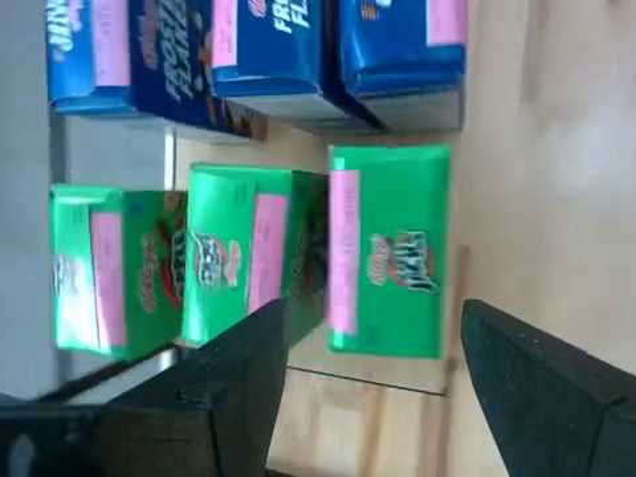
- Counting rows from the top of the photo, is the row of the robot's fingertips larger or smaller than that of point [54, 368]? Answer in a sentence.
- The row number is smaller for the robot's fingertips.
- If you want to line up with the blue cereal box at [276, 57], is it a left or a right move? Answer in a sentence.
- Relative to my fingers, the blue cereal box at [276, 57] is on my left.
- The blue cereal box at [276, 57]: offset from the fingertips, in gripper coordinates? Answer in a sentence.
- The hand-frame displacement from the fingertips to the blue cereal box at [276, 57] is 3.1 cm to the left, 6.5 cm up and 6.0 cm forward.
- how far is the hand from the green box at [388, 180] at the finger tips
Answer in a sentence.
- The green box at [388, 180] is located 4.9 cm from the end effector's fingertips.
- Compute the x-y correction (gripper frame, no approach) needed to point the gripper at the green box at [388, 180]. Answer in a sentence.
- To line the gripper up with the green box at [388, 180] in its own frame, it should move 0.6 cm to the right and 2.7 cm up.
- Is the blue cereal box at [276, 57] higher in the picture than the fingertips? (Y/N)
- Y.
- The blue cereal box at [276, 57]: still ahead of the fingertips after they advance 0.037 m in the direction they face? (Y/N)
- Y
